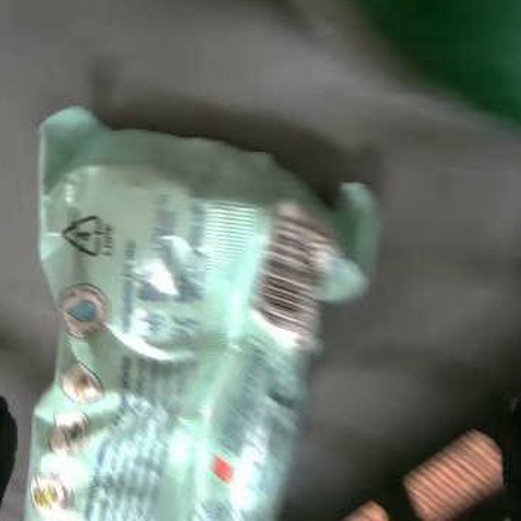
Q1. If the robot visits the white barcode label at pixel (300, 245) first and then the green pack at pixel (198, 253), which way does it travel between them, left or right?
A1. Left

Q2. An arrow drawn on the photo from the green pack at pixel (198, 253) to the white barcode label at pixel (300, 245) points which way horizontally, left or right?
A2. Right

